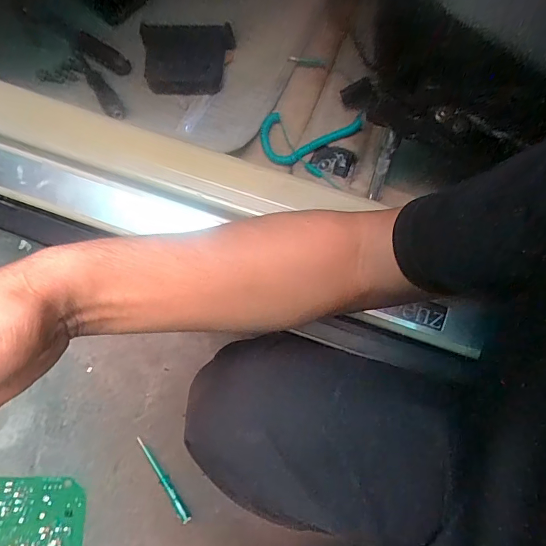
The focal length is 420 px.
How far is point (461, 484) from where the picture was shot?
0.39 m

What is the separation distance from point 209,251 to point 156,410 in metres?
0.51

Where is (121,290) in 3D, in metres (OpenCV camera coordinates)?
(-0.087, 0.010, 0.238)

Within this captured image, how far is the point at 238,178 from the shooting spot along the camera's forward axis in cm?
41.3

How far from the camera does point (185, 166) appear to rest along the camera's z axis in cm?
41.8

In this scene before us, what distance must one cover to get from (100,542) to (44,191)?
21.36 inches

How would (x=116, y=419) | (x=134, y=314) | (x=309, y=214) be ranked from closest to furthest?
(x=134, y=314)
(x=309, y=214)
(x=116, y=419)

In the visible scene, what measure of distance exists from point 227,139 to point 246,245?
30.2 cm

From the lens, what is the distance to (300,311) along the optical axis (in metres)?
0.31

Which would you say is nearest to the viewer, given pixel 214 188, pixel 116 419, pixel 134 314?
pixel 134 314

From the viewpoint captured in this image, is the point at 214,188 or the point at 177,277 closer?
the point at 177,277

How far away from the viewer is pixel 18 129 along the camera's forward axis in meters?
0.43

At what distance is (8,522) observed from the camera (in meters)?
0.20

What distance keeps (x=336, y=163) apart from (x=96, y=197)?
29.5 centimetres

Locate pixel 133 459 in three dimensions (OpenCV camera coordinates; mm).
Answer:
(-228, 305, 680)

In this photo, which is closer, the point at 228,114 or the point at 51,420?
the point at 228,114

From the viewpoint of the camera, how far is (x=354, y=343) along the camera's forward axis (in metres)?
0.45

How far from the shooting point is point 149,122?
564 millimetres

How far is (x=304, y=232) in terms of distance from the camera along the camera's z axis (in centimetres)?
30.3

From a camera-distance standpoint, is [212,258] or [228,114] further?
[228,114]

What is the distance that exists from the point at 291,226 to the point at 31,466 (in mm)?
644

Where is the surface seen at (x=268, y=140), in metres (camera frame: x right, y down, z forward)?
(-0.007, -0.178, 0.558)

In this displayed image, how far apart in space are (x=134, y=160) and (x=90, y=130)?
2.44 inches
